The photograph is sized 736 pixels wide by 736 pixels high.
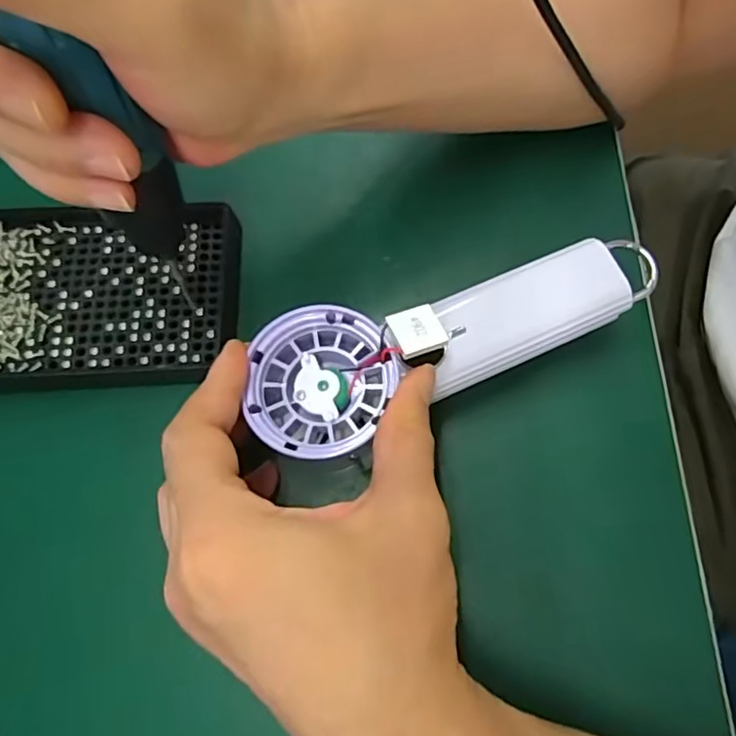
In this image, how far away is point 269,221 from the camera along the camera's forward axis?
34.0cm

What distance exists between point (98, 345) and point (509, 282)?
0.644 ft

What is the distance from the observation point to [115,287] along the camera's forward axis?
1.003ft

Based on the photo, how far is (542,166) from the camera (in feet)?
1.108

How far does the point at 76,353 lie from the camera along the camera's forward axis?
0.976ft

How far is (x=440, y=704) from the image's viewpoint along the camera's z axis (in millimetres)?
179

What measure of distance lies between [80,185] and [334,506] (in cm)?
12.9

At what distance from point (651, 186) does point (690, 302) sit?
11.8cm

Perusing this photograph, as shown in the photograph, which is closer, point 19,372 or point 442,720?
point 442,720

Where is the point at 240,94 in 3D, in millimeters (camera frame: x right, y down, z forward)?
(-38, -86, 187)

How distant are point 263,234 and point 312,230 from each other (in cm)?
2.8

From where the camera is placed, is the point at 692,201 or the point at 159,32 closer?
the point at 159,32

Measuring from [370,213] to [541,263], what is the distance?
123 millimetres

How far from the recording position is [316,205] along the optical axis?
34.2 centimetres

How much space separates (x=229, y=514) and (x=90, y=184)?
0.110 metres

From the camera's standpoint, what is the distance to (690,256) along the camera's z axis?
0.426m

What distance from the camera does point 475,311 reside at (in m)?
0.258

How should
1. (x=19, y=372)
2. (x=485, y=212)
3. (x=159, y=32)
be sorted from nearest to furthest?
(x=159, y=32)
(x=19, y=372)
(x=485, y=212)

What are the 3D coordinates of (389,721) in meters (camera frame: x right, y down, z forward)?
(0.008, 0.101, 0.175)

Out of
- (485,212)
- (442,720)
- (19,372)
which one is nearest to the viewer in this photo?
(442,720)

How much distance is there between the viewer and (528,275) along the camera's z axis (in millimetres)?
263

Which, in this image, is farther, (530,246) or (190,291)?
(530,246)

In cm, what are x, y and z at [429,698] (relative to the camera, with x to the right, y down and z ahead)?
(2.0, 9.7, 17.8)
